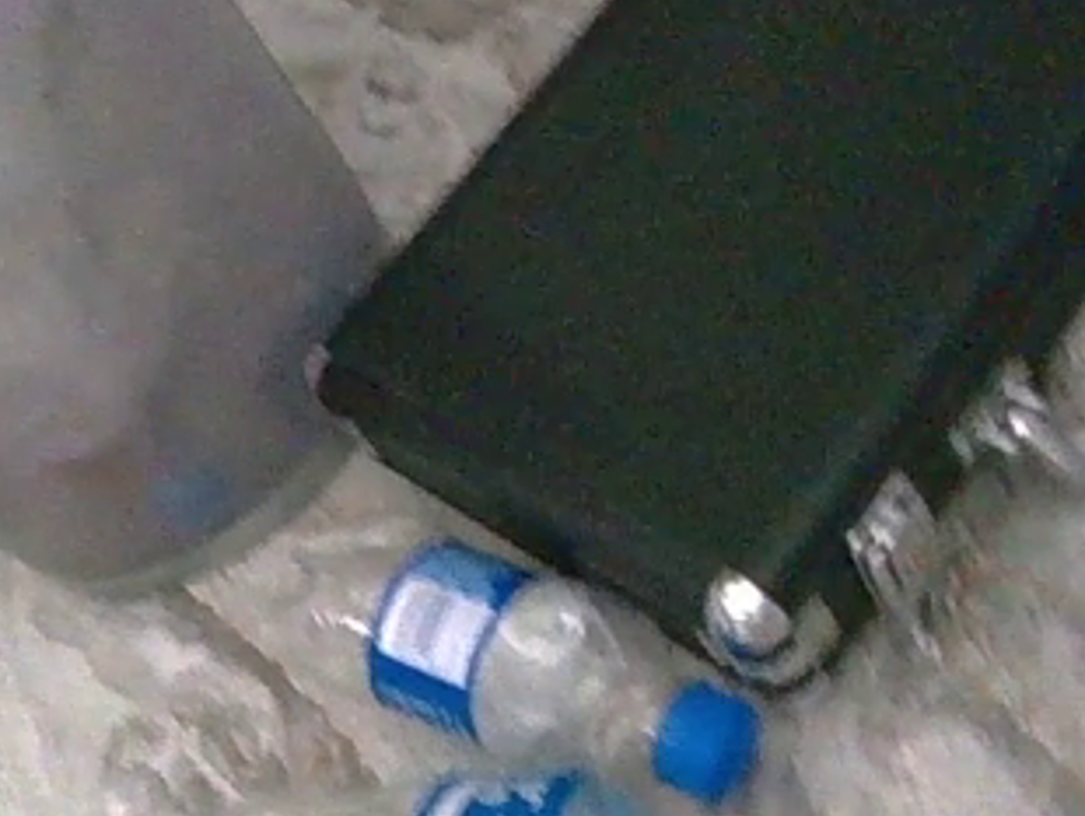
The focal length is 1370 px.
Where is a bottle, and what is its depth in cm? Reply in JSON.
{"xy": [502, 656], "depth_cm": 39.1}
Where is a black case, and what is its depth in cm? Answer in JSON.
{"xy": [750, 281], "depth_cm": 40.8}
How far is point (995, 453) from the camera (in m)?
0.411
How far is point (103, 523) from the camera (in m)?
0.500
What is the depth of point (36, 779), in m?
0.524
